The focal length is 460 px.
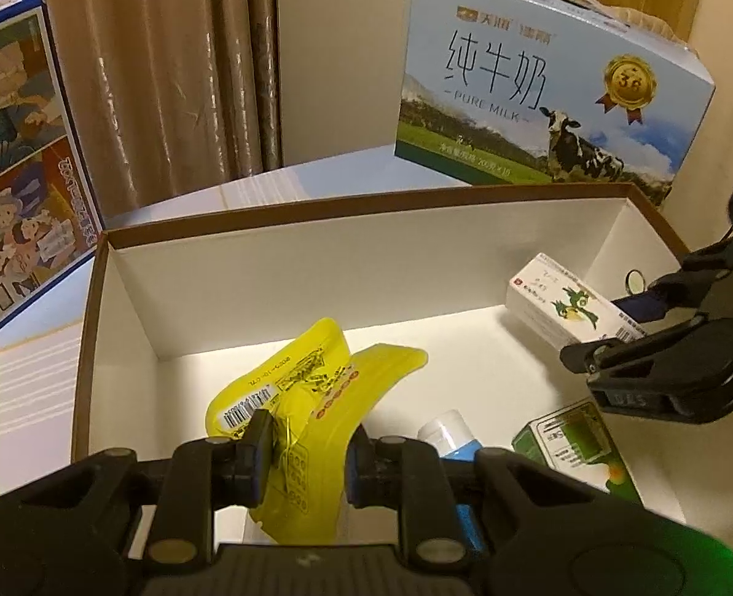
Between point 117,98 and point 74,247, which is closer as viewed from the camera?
point 74,247

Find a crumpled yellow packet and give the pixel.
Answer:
[319, 386]

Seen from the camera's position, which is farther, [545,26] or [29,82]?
[545,26]

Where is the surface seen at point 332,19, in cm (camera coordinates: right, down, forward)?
(-5.1, -55.6, 79.7)

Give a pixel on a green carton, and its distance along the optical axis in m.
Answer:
(579, 448), 0.245 m

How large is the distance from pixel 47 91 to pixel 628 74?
0.44 meters

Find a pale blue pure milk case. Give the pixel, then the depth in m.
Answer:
(546, 85), 0.347 m

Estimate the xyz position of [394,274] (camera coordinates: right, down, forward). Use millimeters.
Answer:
(17, -15, 285)

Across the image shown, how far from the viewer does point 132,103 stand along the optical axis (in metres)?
1.07

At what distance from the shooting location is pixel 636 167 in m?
0.35

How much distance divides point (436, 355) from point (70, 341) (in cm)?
26.8

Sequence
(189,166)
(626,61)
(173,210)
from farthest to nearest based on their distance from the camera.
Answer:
(189,166)
(173,210)
(626,61)

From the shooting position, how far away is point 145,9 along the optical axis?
0.93m

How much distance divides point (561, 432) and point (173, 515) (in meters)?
0.24

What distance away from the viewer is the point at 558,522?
0.07 meters

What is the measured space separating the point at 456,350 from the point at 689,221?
2.411ft

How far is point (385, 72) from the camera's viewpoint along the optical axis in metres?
0.71

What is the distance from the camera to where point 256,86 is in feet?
3.80

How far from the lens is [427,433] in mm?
256

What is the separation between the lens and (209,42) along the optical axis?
0.99 metres
